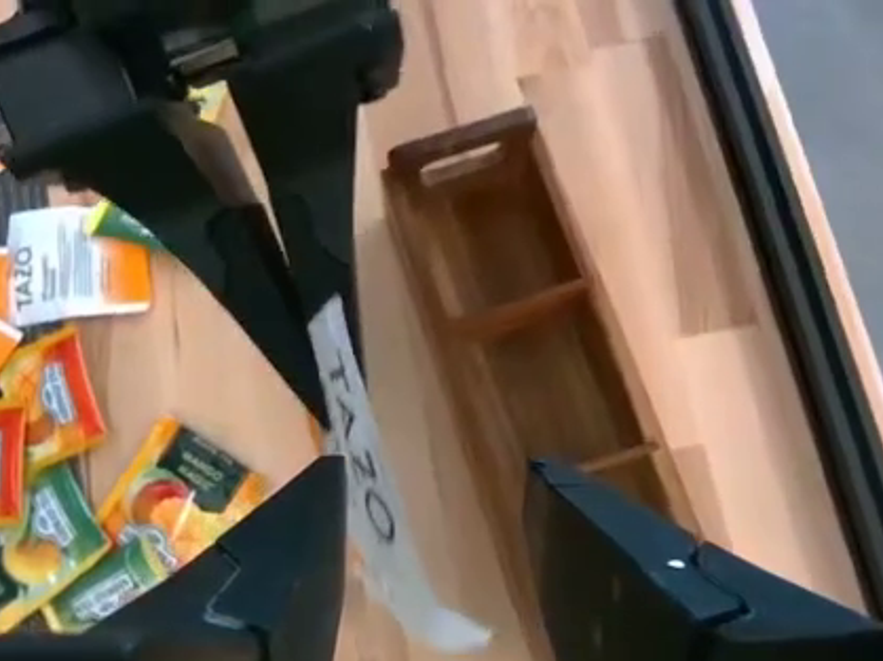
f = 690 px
Measured only along the gripper's pointing direction, how far away from the fingertips is the wooden tray located at (524, 317)? Roughly 21.7 cm.
Where is the wooden tray located at (524, 317) left-right relative to the gripper fingers, and how far? Looks like 5.6 cm right.
